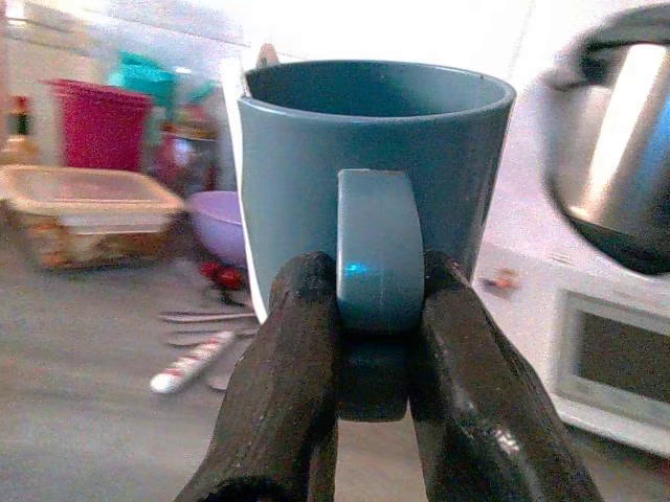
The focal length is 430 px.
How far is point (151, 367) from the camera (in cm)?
29.4
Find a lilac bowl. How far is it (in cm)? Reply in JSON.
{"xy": [220, 235], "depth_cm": 42.4}
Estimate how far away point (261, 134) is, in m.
0.098
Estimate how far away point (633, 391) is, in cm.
30.2
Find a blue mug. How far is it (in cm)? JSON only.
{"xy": [408, 133], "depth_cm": 8.8}
